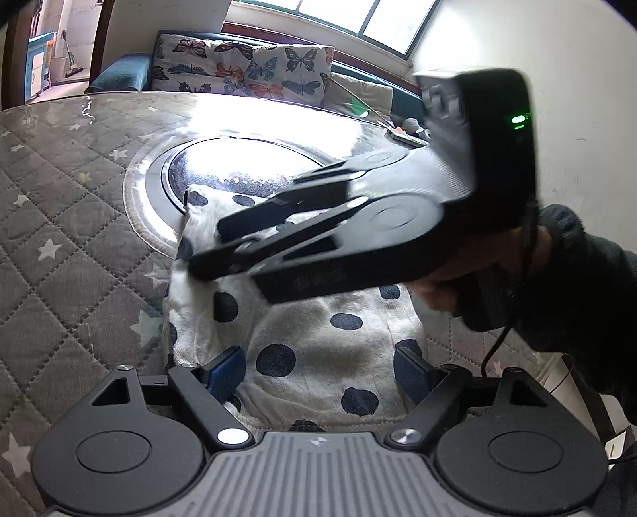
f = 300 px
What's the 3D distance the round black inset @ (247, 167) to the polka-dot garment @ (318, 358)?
25.8 cm

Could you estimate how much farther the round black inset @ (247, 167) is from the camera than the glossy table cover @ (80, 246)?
15.9 cm

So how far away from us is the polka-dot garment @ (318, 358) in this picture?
16.2 cm

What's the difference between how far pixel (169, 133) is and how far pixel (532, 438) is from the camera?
27.3 cm

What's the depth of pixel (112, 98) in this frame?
34.7 cm

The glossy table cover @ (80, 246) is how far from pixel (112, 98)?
38.8 cm

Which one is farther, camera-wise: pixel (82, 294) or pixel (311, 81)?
pixel (311, 81)

